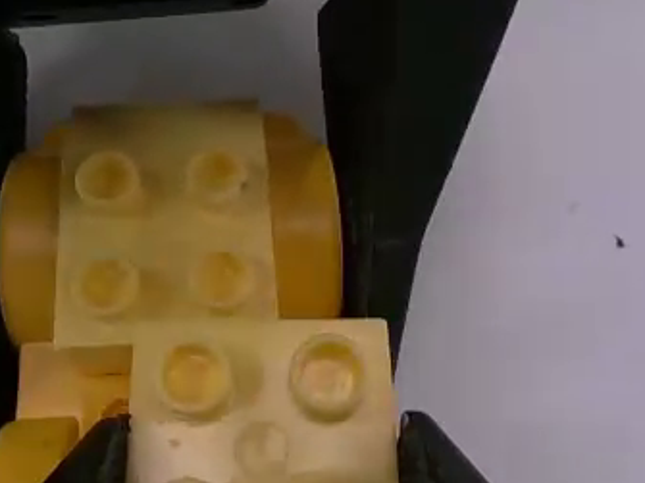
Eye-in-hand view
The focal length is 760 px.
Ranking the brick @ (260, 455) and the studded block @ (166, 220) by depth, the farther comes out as the studded block.
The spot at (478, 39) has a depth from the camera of four inches.
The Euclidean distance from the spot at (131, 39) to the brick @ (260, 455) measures four inches.
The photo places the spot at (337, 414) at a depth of four inches.
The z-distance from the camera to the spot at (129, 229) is four inches.
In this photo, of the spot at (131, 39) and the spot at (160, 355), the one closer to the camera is the spot at (160, 355).
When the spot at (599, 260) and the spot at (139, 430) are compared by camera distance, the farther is the spot at (599, 260).
